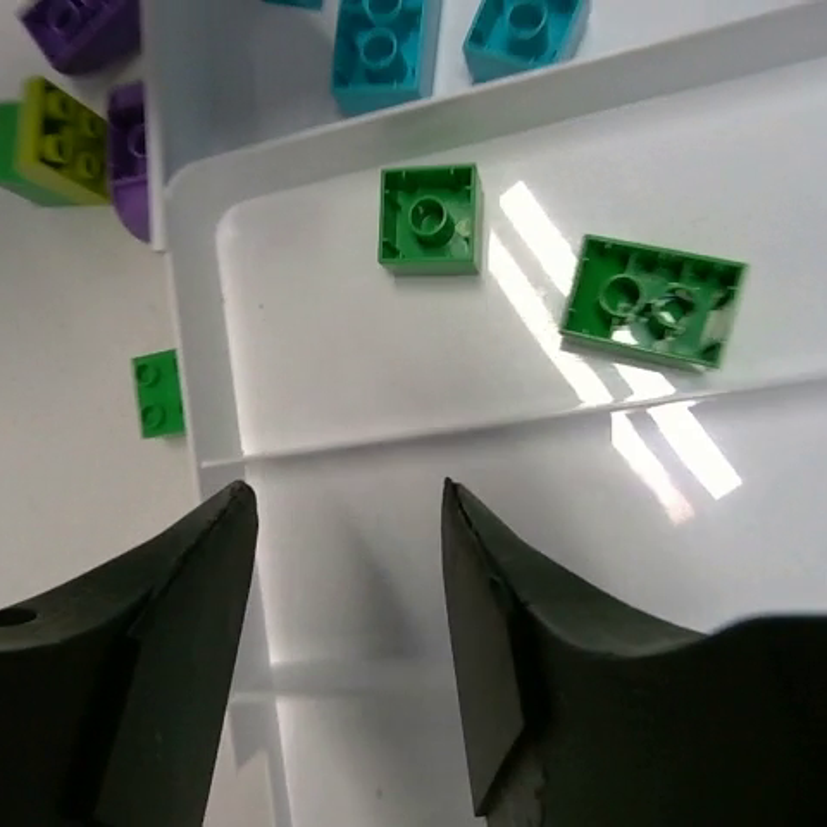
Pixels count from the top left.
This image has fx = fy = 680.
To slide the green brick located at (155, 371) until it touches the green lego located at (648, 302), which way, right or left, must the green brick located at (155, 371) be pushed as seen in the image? right
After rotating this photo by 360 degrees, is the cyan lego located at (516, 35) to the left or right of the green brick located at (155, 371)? right
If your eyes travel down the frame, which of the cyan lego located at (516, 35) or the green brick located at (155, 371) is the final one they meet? the green brick
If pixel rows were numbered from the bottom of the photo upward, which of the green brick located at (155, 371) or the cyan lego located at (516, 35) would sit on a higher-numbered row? the cyan lego
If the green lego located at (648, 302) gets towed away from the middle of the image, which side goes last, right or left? left
